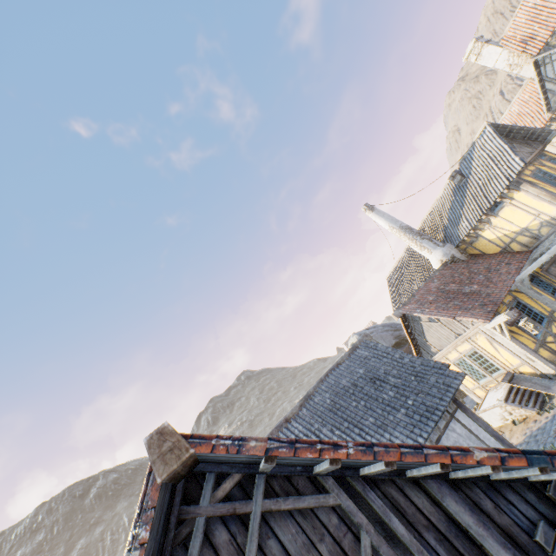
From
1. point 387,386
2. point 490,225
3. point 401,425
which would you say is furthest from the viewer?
point 490,225

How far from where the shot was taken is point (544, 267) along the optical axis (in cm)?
1367

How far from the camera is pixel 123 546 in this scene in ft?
200

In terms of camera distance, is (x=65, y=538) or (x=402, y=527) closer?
(x=402, y=527)

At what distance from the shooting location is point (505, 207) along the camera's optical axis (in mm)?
14352

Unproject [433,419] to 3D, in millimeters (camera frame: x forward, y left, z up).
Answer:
(7730, -4336, -3926)

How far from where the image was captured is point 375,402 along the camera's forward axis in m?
8.88

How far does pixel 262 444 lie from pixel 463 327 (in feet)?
42.8

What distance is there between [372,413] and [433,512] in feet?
21.4

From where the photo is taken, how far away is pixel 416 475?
2.59 metres

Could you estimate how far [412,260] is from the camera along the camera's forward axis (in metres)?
21.7

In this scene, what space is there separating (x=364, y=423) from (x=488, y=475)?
20.2 feet

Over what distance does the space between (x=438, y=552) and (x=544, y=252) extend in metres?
17.2

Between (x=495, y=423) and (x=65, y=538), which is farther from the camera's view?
(x=65, y=538)

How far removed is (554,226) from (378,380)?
39.3ft

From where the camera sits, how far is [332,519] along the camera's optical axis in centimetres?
245

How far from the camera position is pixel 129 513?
225ft

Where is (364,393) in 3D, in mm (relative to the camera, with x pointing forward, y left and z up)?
(9383, -2917, -3885)

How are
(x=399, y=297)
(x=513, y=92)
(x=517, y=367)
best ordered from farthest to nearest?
(x=513, y=92) → (x=399, y=297) → (x=517, y=367)

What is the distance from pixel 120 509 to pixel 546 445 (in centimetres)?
9633

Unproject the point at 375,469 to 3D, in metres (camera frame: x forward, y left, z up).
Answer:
(2.35, -0.83, -1.62)

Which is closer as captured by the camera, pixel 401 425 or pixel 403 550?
pixel 403 550

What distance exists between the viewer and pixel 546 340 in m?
11.4
